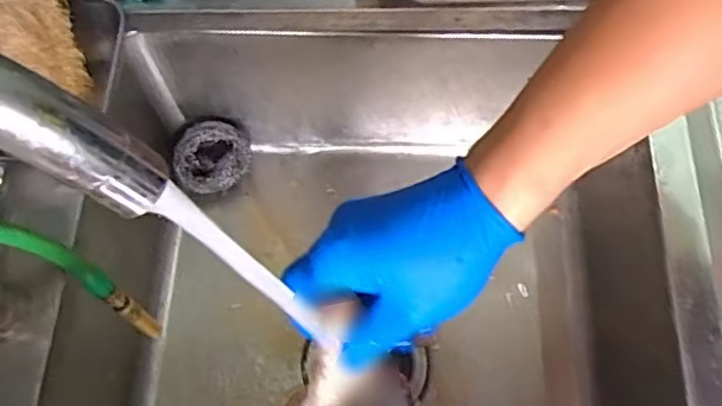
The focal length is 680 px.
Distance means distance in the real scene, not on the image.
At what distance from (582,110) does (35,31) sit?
0.36 metres

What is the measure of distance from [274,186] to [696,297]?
407mm

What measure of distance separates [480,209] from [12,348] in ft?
1.06

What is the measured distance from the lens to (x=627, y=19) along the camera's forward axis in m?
0.31

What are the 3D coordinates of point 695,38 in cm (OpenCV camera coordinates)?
(14.8, -7.3, 30.0)

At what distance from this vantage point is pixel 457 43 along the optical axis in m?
0.55

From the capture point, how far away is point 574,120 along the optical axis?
319 millimetres

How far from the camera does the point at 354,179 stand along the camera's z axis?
0.71 m

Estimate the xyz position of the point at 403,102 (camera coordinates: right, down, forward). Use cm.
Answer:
(4.0, -9.5, 64.3)

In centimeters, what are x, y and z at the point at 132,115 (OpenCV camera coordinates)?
(-22.5, -8.6, 66.7)

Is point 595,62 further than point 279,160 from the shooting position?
No

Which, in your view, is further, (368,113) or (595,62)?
(368,113)

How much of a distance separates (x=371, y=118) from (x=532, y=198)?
36.1 centimetres

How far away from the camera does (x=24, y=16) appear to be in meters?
0.46

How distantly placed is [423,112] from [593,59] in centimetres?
34.0

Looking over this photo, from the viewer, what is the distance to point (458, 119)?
66.2cm

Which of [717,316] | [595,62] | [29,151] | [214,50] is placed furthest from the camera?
[214,50]

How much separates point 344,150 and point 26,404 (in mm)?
379

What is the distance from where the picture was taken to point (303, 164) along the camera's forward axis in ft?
2.30

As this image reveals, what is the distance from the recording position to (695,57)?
303 mm

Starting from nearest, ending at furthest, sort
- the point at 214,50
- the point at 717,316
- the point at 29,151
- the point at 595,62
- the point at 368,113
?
the point at 29,151, the point at 595,62, the point at 717,316, the point at 214,50, the point at 368,113

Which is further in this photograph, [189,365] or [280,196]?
[280,196]

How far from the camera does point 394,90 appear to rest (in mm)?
624
